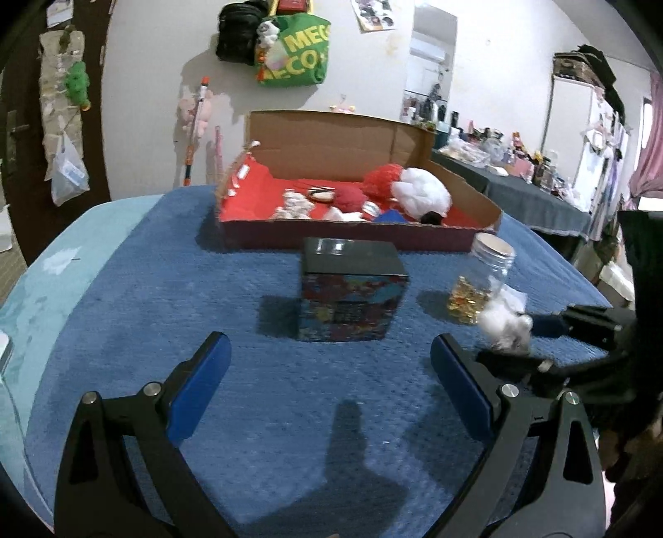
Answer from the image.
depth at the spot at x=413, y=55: 297.0 cm.
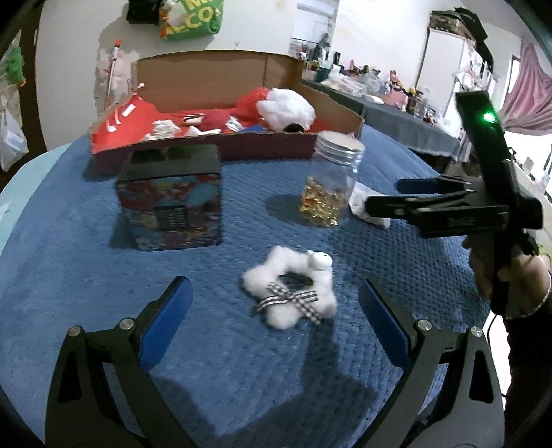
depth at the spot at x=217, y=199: 13.0 cm.
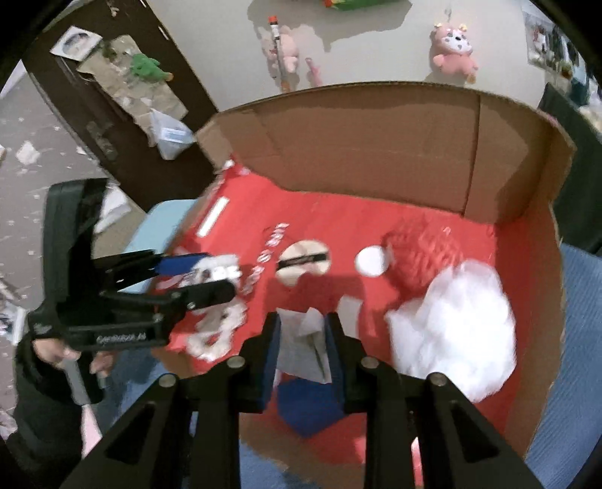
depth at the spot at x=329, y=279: 21.8 cm.
